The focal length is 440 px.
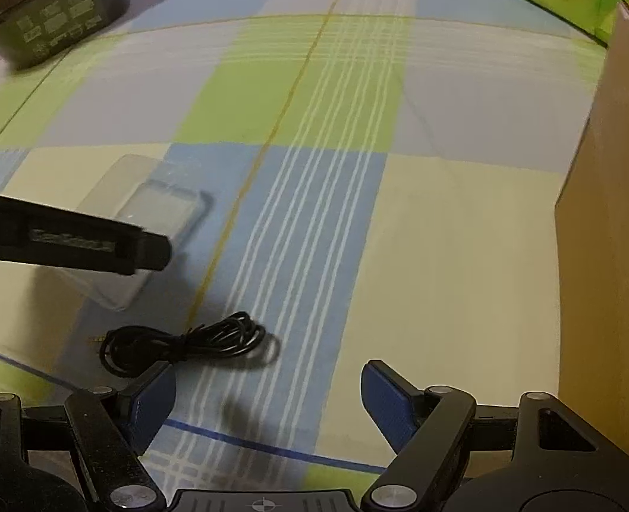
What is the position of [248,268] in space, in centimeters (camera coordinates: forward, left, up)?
(22.9, 3.4, -0.7)

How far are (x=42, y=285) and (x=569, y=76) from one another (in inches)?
15.88

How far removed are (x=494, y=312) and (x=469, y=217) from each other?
0.06 meters

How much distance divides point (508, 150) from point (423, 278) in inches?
4.21

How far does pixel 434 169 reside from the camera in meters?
0.25

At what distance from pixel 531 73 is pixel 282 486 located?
316 mm

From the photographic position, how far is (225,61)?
33.7 centimetres

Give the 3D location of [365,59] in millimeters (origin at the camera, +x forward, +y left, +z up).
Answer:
(314, -41, 148)

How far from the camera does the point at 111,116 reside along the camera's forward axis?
0.32 m

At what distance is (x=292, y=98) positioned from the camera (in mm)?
299

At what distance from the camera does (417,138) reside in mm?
264

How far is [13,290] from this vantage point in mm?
241

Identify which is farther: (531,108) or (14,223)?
(531,108)

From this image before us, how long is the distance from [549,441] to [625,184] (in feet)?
0.32

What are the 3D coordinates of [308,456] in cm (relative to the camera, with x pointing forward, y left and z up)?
(17.5, 0.1, -8.5)

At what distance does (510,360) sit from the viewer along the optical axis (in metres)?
0.19

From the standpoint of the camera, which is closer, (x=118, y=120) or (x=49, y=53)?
(x=118, y=120)

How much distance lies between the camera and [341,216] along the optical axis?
23.9 cm

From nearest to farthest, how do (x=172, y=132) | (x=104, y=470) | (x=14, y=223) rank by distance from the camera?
(x=104, y=470), (x=14, y=223), (x=172, y=132)

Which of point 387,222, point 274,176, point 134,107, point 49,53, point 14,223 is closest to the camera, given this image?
point 14,223

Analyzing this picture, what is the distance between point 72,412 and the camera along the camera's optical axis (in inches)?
3.07

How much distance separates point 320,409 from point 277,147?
162 mm

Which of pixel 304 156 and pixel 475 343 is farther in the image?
pixel 304 156
